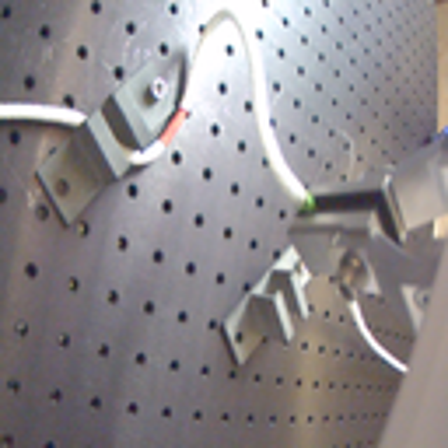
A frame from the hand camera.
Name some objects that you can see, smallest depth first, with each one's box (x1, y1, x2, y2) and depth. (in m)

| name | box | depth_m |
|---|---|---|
| gray metal bracket | [35, 56, 186, 224] | 0.196 |
| gray metal bracket | [224, 245, 312, 364] | 0.258 |

